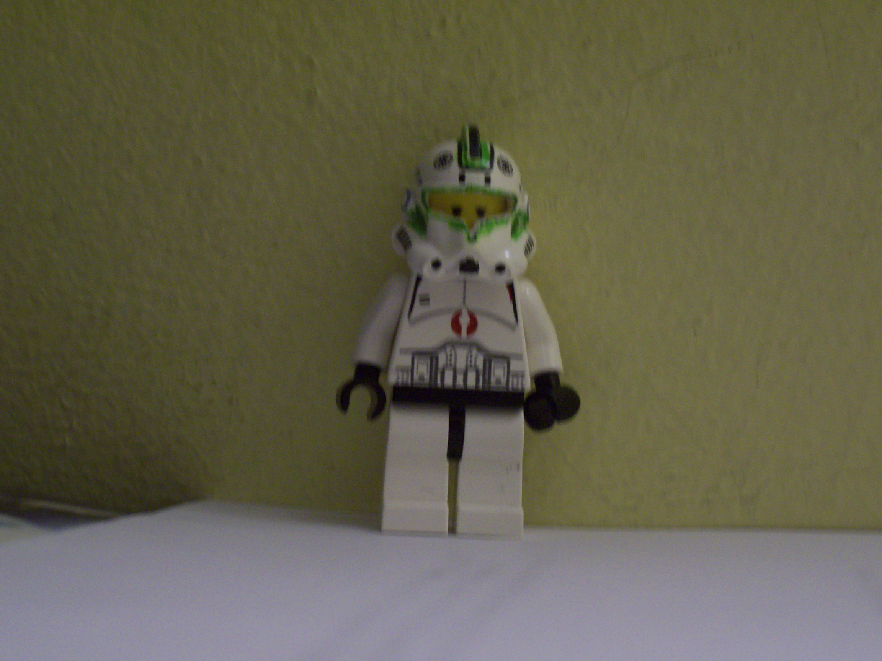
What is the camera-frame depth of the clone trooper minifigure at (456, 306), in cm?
18.8
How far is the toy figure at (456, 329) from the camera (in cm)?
18.8
